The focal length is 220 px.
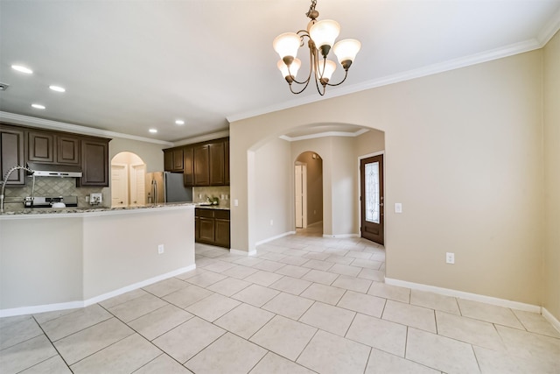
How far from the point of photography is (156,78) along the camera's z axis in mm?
2939

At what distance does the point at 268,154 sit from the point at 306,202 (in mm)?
2620

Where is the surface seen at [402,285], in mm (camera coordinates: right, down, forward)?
(1634, 1302, 2955)

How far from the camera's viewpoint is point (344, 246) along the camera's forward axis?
4.97 m

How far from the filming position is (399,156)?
298cm

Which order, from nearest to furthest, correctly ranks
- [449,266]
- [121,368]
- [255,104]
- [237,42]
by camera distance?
1. [121,368]
2. [237,42]
3. [449,266]
4. [255,104]

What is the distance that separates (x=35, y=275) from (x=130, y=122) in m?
3.35

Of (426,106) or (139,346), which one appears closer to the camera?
(139,346)

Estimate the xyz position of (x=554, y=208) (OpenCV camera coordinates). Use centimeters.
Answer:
(262, 20, 212)

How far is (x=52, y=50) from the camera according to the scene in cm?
231

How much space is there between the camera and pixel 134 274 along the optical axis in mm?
3027

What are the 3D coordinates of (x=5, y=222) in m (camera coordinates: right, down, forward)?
(-2.89, 0.37, 2.34)

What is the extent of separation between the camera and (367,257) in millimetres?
4164

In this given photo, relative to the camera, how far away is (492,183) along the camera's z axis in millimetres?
2500

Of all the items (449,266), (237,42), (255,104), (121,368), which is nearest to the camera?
(121,368)

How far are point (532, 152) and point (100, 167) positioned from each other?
7.27m

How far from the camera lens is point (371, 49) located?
7.86 feet

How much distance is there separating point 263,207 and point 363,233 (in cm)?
268

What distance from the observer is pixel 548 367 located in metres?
1.63

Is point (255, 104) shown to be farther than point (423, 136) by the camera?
Yes

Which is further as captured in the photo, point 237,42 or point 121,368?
point 237,42

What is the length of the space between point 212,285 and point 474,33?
4.13m

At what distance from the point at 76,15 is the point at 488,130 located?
4.18m
